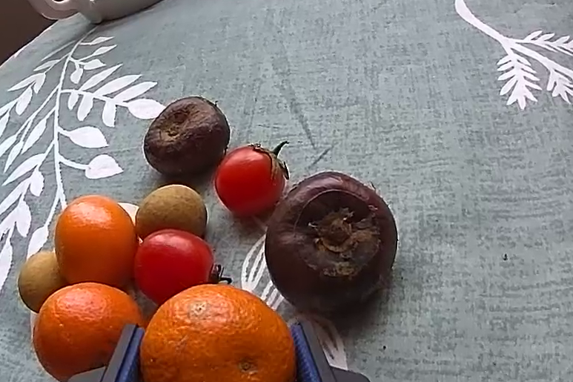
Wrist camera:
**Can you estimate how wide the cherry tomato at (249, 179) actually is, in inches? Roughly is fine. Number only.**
1

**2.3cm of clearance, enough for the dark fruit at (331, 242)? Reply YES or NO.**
NO

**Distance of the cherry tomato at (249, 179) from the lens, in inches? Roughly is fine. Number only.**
7

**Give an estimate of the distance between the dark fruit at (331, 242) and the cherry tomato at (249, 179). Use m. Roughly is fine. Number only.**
0.05

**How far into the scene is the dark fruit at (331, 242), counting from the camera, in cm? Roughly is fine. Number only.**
14

